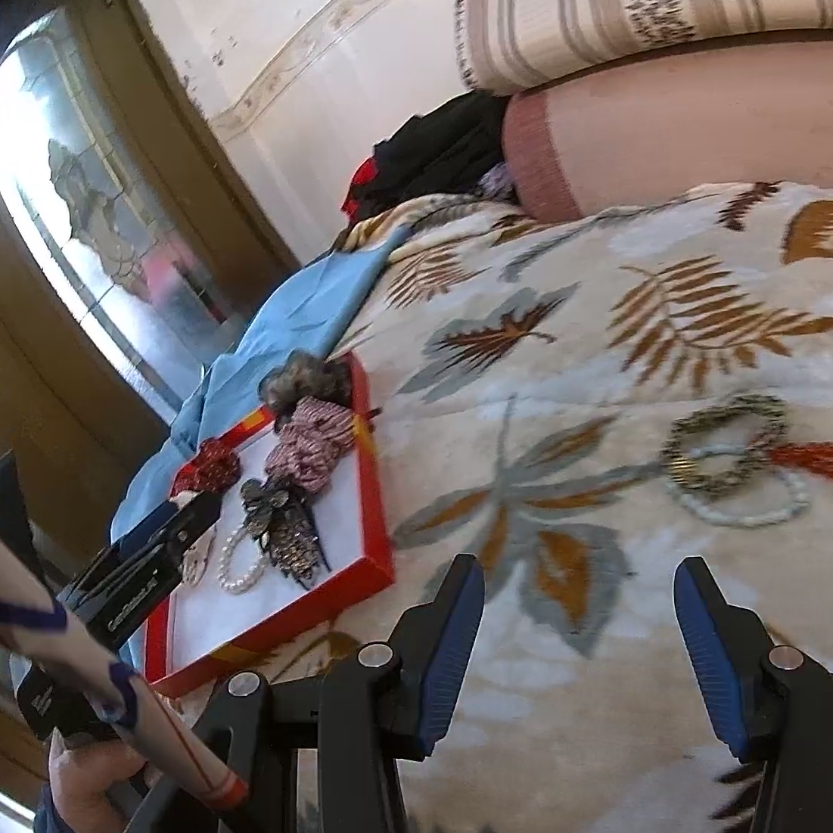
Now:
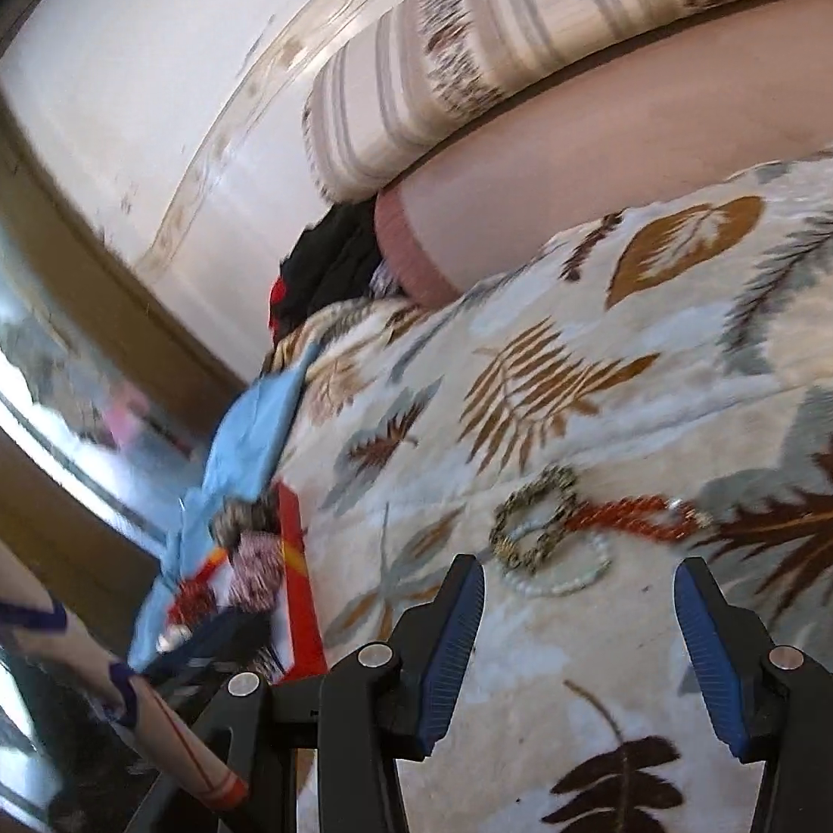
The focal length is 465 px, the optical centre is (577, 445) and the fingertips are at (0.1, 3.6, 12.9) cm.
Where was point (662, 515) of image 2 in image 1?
out of view
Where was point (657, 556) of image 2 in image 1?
out of view
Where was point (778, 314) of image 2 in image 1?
out of view
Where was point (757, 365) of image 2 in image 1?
out of view
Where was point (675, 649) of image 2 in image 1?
out of view
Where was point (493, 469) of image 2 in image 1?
[657, 384]
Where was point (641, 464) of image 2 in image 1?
out of view
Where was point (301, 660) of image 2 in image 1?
[370, 556]
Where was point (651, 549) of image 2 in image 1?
out of view
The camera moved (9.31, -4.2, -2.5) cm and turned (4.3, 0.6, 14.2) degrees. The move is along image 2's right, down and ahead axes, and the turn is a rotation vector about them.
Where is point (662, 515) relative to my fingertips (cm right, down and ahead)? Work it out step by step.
In image 1: out of view, so can't triangulate
Depth by eye ~ 21.9 cm
Right of the camera = (x - centre x) * depth / focal length = (662 - 577) * 21.9 / 465 = 4.0 cm
Down from the camera = (y - centre y) * depth / focal length = (515 - 445) * 21.9 / 465 = 3.3 cm
Offset = (right, down, depth) - fingertips = (4.0, 3.3, 21.9) - (0.1, 3.6, 12.9) = (3.9, -0.3, 9.0) cm
Between the fingers? no
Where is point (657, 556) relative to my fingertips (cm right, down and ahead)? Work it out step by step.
In image 1: out of view, so can't triangulate
Depth by eye ~ 20.8 cm
Right of the camera = (x - centre x) * depth / focal length = (657 - 577) * 20.8 / 465 = 3.6 cm
Down from the camera = (y - centre y) * depth / focal length = (556 - 445) * 20.8 / 465 = 5.0 cm
Offset = (right, down, depth) - fingertips = (3.6, 5.0, 20.8) - (0.1, 3.6, 12.9) = (3.5, 1.4, 7.9) cm
Between the fingers? no
